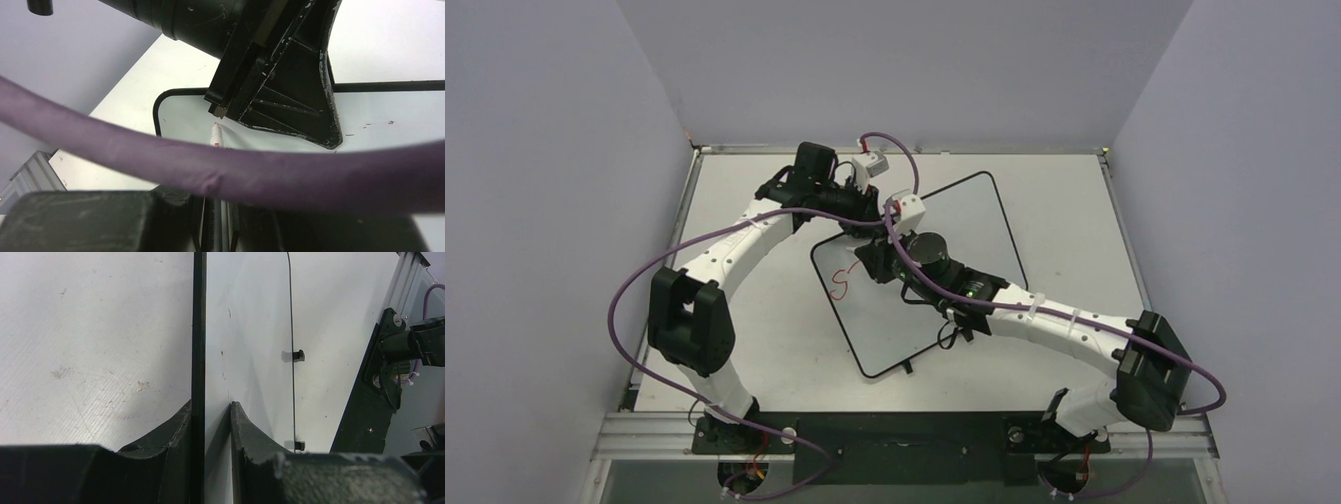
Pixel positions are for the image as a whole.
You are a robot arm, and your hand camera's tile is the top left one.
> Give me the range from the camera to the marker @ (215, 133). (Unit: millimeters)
169 mm
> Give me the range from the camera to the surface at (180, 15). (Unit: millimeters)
119 mm
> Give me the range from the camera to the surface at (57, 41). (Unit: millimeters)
479 mm
